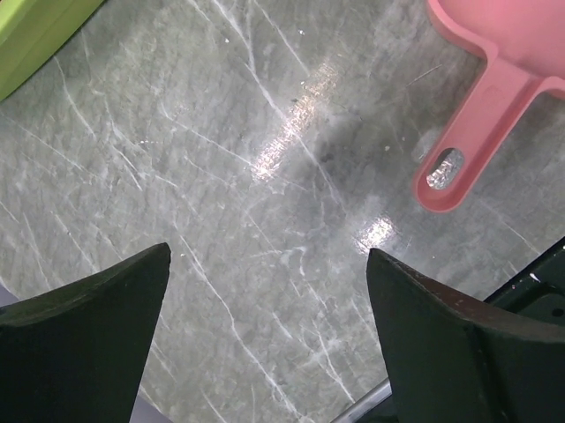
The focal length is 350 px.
The surface at (403, 69): less than 50 cm from camera? Answer in JSON.

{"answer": true}

The surface at (194, 112): less than 60 cm from camera? Answer in JSON.

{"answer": true}

The surface at (63, 119): less than 40 cm from camera? Answer in JSON.

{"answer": true}

The surface at (139, 350): less than 6 cm from camera? Answer in JSON.

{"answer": false}

The surface at (148, 240): less than 41 cm from camera? Answer in JSON.

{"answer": true}

